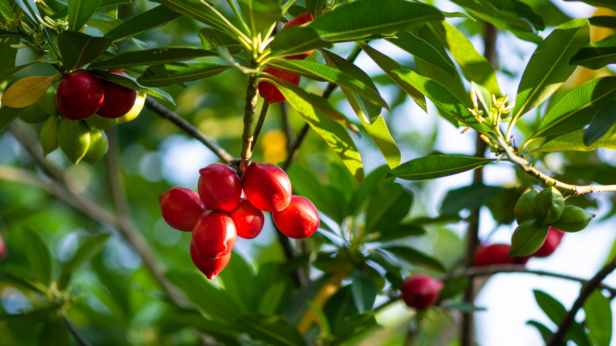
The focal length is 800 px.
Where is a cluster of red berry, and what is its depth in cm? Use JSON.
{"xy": [235, 211], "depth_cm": 36.1}
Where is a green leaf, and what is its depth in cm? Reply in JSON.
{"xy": [372, 18], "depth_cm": 33.2}
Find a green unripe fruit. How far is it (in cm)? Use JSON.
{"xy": [73, 138], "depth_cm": 41.2}
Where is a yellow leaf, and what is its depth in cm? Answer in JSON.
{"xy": [27, 90], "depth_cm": 36.8}
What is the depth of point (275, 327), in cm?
46.5
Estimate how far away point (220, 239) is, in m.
0.345
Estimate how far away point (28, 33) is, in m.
0.380
